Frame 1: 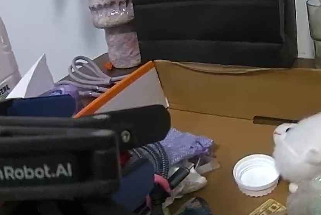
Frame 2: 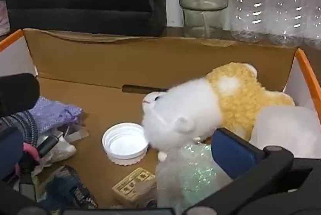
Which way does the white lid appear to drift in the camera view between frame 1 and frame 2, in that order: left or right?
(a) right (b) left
(b)
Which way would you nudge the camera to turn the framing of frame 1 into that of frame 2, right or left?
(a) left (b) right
(b)
